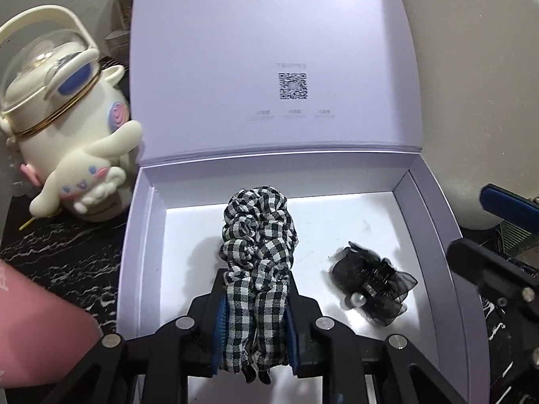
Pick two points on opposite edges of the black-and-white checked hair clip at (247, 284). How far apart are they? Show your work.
True size ≈ 2.8 cm
Edges: (222, 283), (290, 286)
Apparent size = sqrt((290 - 222)^2 + (286 - 283)^2) = 68 px
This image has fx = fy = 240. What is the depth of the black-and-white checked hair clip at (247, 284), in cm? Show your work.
Depth = focal length * true size / apparent size = 240 * 2.8 / 68 = 9.9 cm
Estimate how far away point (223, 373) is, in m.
0.138
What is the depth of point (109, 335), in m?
0.068
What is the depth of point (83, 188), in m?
0.131
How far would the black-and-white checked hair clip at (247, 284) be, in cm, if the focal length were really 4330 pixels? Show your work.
Depth = focal length * true size / apparent size = 4330 * 2.8 / 68 = 178.3 cm
